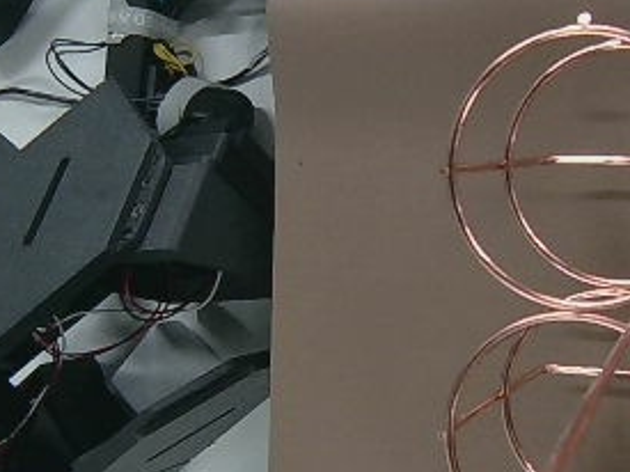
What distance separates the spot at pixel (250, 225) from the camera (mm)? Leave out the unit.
548
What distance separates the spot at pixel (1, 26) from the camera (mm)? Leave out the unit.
695
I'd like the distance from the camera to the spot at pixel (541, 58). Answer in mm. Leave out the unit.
458
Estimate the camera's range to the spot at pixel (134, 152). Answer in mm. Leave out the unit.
532
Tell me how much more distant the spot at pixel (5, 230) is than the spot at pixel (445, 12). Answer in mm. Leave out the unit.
73
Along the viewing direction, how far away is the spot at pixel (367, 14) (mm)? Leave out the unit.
494
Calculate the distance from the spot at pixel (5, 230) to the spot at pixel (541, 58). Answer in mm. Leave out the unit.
278
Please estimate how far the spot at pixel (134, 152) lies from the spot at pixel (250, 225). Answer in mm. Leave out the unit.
67
